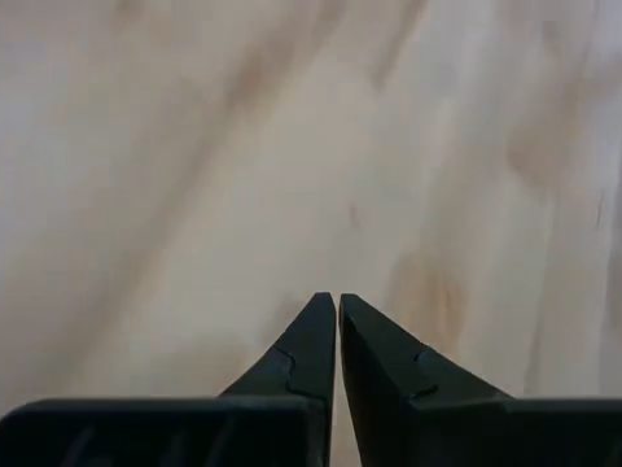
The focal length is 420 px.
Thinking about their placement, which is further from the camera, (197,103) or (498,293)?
(498,293)

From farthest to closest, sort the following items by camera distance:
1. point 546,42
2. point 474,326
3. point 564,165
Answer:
1. point 546,42
2. point 564,165
3. point 474,326

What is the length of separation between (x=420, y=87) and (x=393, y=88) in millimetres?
21

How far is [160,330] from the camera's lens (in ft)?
0.51

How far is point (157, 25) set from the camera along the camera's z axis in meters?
0.20

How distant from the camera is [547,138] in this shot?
0.29 meters

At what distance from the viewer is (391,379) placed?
65 mm

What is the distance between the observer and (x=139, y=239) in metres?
0.16

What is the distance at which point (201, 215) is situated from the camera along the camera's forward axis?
176 mm

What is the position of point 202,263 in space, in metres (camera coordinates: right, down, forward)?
(-0.044, 0.012, 0.169)

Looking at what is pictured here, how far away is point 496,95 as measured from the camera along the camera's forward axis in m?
0.29

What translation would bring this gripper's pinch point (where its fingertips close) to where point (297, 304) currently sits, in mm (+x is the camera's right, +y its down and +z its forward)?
(-13, 10, 69)

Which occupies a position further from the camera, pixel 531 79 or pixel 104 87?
pixel 531 79

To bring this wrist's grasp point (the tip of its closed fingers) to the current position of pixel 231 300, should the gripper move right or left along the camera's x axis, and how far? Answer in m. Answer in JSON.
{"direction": "left", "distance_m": 0.039}

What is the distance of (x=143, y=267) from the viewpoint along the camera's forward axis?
160mm

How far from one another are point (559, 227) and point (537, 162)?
0.149 feet

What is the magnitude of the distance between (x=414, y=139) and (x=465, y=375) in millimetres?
196

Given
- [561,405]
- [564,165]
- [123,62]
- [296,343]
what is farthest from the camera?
[564,165]

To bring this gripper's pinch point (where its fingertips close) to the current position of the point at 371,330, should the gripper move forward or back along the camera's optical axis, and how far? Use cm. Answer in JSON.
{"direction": "back", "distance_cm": 2.7}

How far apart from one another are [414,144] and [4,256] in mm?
200

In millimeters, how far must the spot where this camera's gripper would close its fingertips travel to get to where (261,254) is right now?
77

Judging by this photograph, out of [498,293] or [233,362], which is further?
[498,293]

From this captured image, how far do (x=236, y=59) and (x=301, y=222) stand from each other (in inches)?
3.60

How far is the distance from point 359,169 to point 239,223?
0.07m

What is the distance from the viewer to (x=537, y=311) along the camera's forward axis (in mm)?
232

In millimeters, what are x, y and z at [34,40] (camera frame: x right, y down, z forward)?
(-118, -82, 174)

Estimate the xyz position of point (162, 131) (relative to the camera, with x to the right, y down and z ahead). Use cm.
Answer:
(-6.5, -4.5, 18.3)
